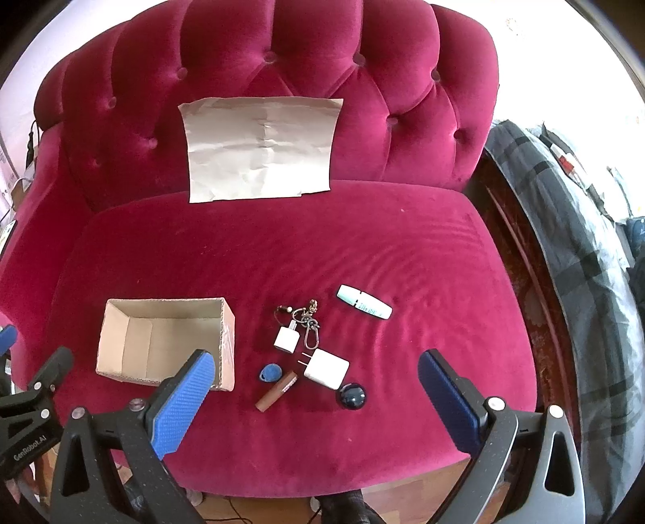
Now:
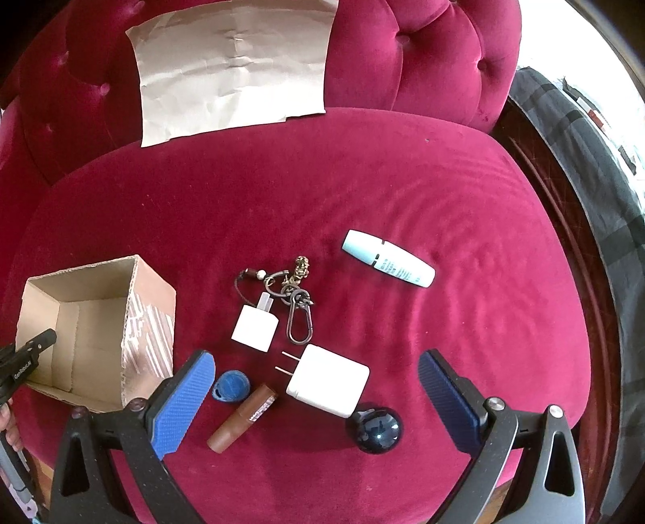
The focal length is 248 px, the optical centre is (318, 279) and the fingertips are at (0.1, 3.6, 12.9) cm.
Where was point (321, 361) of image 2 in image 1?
[323, 357]
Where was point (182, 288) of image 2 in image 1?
[239, 313]
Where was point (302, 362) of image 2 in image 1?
[312, 358]
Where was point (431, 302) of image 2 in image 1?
[389, 328]
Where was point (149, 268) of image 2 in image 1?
[227, 303]
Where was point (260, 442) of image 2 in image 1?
[287, 404]
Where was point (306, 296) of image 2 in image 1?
[316, 323]
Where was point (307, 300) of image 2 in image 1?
[316, 325]
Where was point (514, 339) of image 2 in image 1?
[451, 354]
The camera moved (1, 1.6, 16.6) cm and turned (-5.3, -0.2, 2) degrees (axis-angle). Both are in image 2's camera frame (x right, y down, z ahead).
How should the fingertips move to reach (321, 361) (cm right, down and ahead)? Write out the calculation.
Same point in image 1: (323, 357)
Lens distortion: too large to triangulate
Depth ≈ 17.2 cm
Right of the camera ≈ 0.2 cm
Down from the camera ≈ 5.9 cm
Offset = (right, down, depth) − fingertips = (0.2, 5.9, 17.2) − (0.1, 3.6, 12.9) = (0.1, 2.3, 4.3) cm
Is that point where the fingertips would close? no
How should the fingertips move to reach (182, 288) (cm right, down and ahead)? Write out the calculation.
Same point in image 1: (239, 313)
Lens distortion: too large to triangulate
Depth ≈ 21.2 cm
Right of the camera ≈ -12.9 cm
Down from the camera ≈ 0.8 cm
Offset = (right, down, depth) − fingertips = (-12.9, 0.8, 21.2) − (0.1, 3.6, 12.9) = (-13.0, -2.8, 8.3) cm
Is that point where the fingertips would close? no
